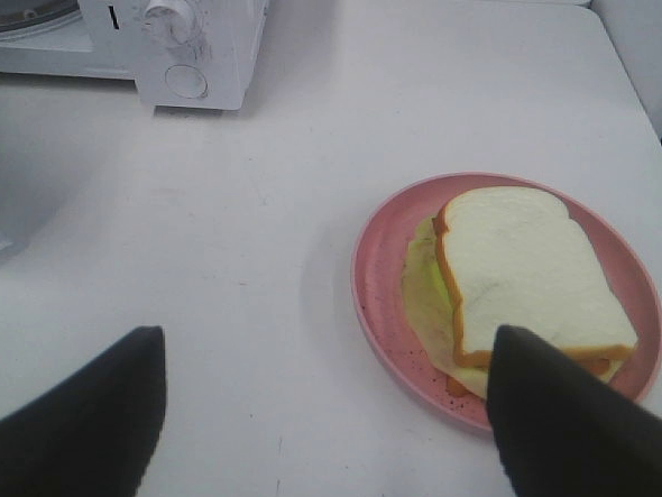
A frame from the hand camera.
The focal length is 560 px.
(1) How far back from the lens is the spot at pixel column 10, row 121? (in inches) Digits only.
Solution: 20.3
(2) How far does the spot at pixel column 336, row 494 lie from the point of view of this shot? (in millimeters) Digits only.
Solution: 335
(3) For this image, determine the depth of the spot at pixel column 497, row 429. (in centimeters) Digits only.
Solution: 11.8
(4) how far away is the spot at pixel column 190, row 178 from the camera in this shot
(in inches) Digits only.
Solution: 18.9
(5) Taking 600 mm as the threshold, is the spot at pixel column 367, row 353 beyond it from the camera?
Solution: no
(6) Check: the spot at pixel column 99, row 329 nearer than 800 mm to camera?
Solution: yes
